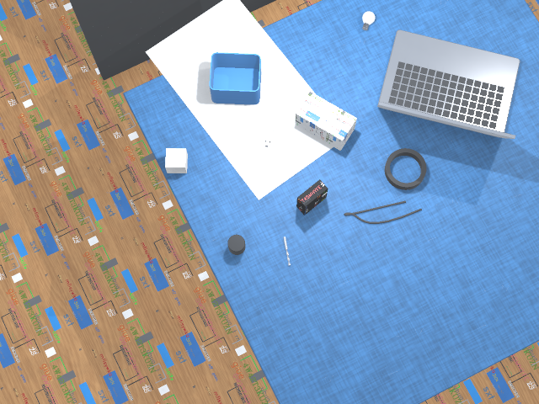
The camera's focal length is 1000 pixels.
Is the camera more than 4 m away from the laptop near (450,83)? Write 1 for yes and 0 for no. 0
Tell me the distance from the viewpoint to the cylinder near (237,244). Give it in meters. 2.30
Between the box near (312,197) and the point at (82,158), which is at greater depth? point at (82,158)
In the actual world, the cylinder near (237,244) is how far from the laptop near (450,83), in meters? 0.66
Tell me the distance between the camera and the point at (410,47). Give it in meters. 2.46
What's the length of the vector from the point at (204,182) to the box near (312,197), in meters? 0.27
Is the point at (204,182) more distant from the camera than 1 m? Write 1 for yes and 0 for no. 1
